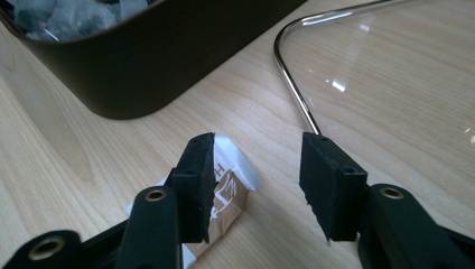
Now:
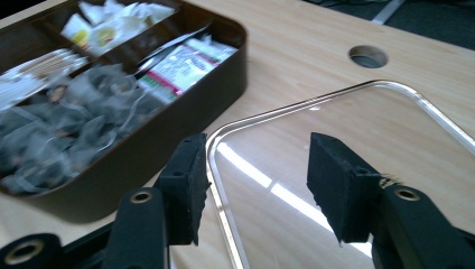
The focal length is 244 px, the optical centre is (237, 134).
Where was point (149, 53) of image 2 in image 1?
out of view
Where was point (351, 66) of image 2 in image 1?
out of view
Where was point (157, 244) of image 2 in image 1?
on the gripper
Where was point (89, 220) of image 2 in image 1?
[130, 111]
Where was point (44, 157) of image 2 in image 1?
[77, 13]
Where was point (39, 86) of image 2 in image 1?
out of view
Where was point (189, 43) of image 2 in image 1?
out of view
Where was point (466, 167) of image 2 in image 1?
out of view
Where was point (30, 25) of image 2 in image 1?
out of view
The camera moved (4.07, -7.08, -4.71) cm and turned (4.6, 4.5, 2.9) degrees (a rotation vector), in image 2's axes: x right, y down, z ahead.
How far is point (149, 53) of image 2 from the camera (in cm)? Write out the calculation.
In image 1: out of view, so can't triangulate
Estimated depth: about 30.4 cm
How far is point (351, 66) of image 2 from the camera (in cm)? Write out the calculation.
In image 1: out of view, so can't triangulate
Estimated depth: about 31.0 cm
